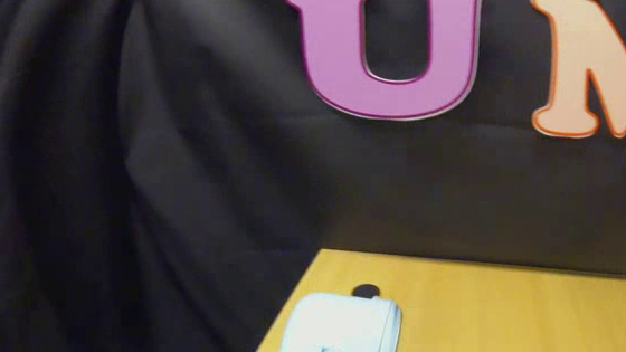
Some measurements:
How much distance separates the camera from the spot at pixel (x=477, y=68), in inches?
~19.9 inches
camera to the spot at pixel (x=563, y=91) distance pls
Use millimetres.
~464 millimetres
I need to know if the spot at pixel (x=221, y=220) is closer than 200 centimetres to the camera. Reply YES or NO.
YES
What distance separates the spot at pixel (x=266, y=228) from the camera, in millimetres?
~798 millimetres
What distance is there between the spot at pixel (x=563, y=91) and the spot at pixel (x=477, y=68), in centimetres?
~14.6 centimetres
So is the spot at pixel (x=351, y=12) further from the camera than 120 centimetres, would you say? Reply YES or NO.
NO
